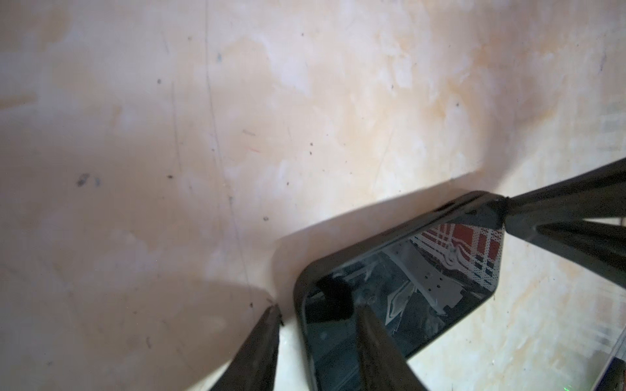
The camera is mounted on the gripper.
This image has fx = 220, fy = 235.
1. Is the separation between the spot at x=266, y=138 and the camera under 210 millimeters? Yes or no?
yes
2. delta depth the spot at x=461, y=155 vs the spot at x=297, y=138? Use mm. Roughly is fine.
47
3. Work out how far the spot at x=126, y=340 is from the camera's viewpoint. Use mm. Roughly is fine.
76
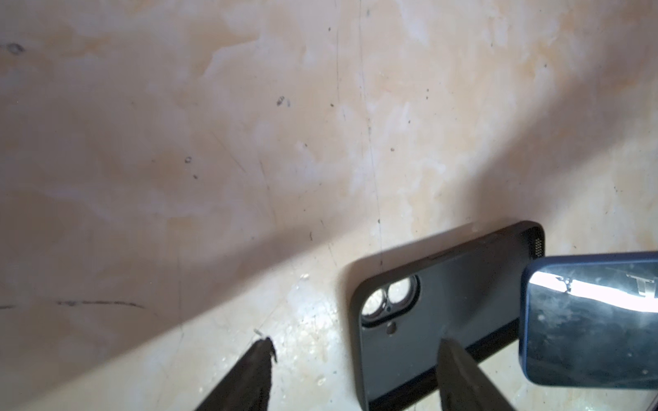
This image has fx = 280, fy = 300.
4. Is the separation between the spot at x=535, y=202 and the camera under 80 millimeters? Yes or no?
no
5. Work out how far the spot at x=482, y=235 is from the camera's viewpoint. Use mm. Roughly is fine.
171
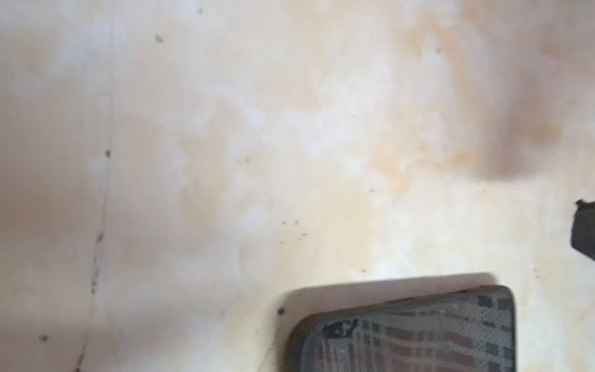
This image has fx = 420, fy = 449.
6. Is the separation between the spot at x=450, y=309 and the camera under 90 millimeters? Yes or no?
no
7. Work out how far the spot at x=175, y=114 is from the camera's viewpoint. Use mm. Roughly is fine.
130
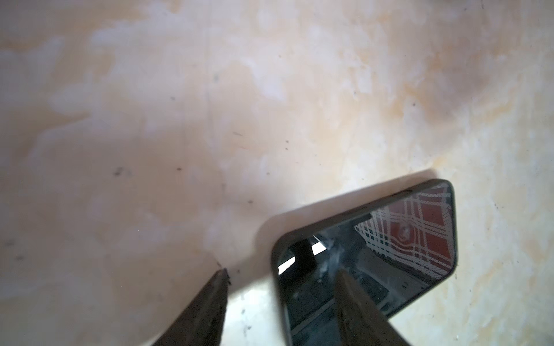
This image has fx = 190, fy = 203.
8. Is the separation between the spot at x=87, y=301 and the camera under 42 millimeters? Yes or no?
no
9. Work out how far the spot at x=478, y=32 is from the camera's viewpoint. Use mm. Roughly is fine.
167
